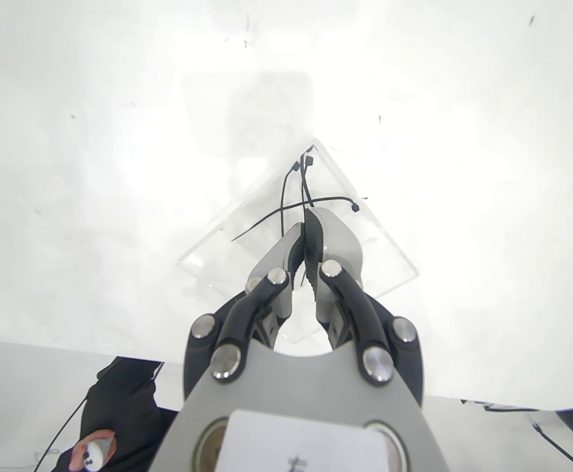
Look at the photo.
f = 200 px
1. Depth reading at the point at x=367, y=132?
Estimated at 116 mm.
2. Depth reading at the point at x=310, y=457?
Estimated at 40 mm.
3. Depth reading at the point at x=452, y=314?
Estimated at 193 mm.
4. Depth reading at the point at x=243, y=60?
Estimated at 99 mm.
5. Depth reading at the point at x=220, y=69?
Estimated at 100 mm.
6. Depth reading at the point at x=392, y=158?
Estimated at 123 mm.
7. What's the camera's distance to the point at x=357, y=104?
Maybe 109 mm.
